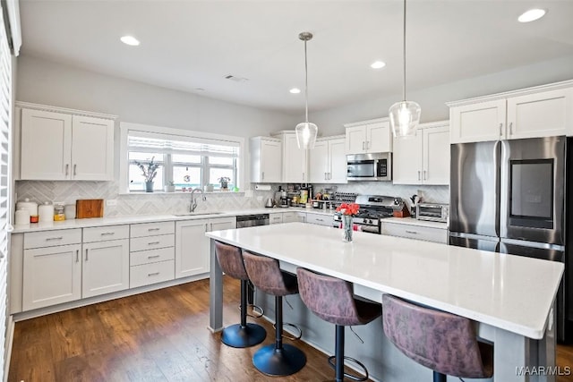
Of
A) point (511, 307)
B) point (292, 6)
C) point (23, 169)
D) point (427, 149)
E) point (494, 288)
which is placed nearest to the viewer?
point (511, 307)

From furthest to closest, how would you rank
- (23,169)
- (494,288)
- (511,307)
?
(23,169)
(494,288)
(511,307)

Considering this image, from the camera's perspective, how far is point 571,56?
3242mm

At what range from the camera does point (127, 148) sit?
4227 mm

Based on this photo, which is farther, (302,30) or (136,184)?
(136,184)

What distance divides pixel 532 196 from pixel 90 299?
4.65m

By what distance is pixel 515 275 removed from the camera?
1.66 metres

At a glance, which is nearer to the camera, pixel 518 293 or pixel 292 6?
pixel 518 293

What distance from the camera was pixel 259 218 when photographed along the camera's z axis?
5027 mm

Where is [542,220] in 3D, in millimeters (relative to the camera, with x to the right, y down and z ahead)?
(2330, 269, 2830)

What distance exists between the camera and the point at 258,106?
18.1 feet

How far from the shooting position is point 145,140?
174 inches

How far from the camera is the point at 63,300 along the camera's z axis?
324cm

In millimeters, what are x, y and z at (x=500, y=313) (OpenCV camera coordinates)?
(809, 463, 1172)

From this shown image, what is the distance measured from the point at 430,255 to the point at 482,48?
2323 millimetres

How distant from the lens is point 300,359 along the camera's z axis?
238cm

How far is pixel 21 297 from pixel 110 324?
90cm

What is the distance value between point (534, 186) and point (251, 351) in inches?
115

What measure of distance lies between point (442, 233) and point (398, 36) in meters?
2.20

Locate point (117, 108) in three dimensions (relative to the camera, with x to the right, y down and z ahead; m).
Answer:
(-2.23, -1.09, 4.10)

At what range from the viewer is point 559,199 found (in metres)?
2.75

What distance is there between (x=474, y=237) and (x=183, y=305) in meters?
3.23
